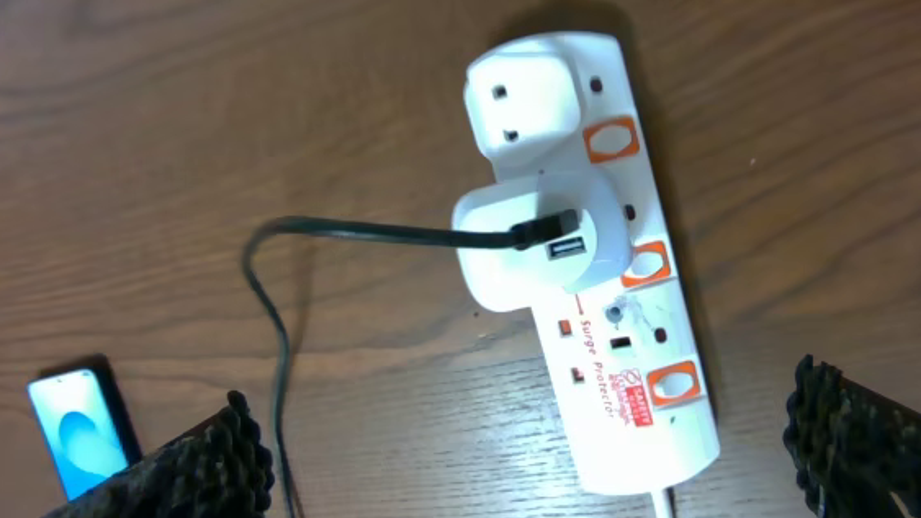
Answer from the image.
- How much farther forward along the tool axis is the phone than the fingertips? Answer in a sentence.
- Looking down the gripper's axis, the fingertips are behind the phone by 20.7 cm.
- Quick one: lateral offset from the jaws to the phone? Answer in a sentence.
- Seen from the wrist camera, the phone is offset from the fingertips by 29.5 cm left.
